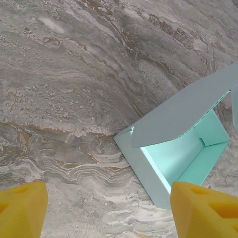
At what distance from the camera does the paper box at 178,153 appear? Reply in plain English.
It's roughly 291 millimeters from the lens.
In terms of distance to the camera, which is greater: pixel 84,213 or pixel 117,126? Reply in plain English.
Probably pixel 117,126.
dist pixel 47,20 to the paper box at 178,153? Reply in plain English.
Close to 255 millimeters.
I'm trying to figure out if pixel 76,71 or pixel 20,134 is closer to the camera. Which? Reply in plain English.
Pixel 20,134 is closest.
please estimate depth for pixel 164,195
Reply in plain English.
Roughly 216 millimeters.
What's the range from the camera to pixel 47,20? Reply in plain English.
238 millimeters.
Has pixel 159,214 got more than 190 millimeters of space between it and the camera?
Yes
